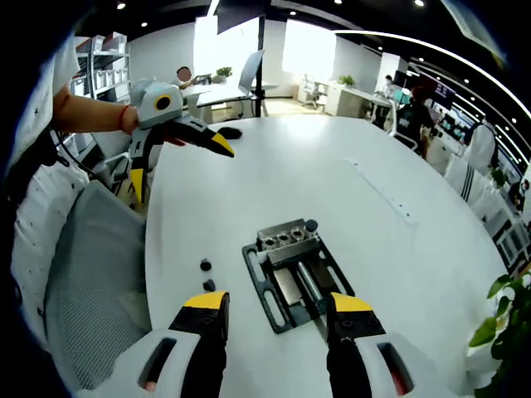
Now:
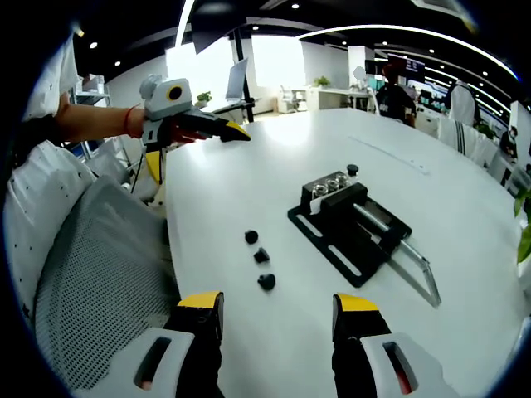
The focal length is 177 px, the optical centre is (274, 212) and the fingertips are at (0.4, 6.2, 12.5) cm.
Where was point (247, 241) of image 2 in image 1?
[202, 269]
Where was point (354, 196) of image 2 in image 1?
[302, 255]
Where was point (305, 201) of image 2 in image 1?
[258, 244]
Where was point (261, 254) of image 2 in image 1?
[208, 286]
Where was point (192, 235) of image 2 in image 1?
[162, 250]
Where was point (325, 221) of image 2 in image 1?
[269, 270]
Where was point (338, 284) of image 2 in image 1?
[262, 327]
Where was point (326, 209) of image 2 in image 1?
[269, 264]
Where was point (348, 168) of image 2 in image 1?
[306, 224]
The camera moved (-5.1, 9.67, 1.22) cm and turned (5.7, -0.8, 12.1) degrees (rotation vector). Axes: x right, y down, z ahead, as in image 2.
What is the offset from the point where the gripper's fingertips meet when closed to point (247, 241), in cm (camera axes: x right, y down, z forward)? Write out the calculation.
In image 1: (202, 269)
Lens distortion: too large to triangulate
Depth by eye ≈ 23.0 cm
Right of the camera = (x - centre x) · depth / focal length = (247 - 274) · 23.0 / 177 = -3.5 cm
Down from the camera = (y - centre y) · depth / focal length = (241 - 212) · 23.0 / 177 = 3.8 cm
Offset = (right, down, depth) - fingertips = (-3.5, 3.8, 23.0) - (0.4, 6.2, 12.5) = (-3.9, -2.4, 10.5) cm
Is that point where the fingertips would close? no
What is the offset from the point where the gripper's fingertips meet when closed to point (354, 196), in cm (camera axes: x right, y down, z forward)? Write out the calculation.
In image 1: (302, 255)
Lens distortion: small
Corrected for the turn = (302, 255) rotated by (-5.7, 0.8, -12.1) degrees = (316, 267)
Disparity in y = 267 - 196 = 71 px
Pixels from centre = 267 - 212 = 55 px
Depth = (focal length · move down - pixels from centre · move ahead) / disparity = (177 · 9.67 - 55 · 1.22) / 71 = (1711.59 - 67.1) / 71 = 1644.49 / 71 = 23.2 cm
Right of the camera ≈ 11.4 cm
Down from the camera ≈ -2.4 cm
Offset = (right, down, depth) - fingertips = (11.4, -2.4, 23.2) - (0.4, 6.2, 12.5) = (11.0, -8.6, 10.7) cm
Is that point where the fingertips would close? no
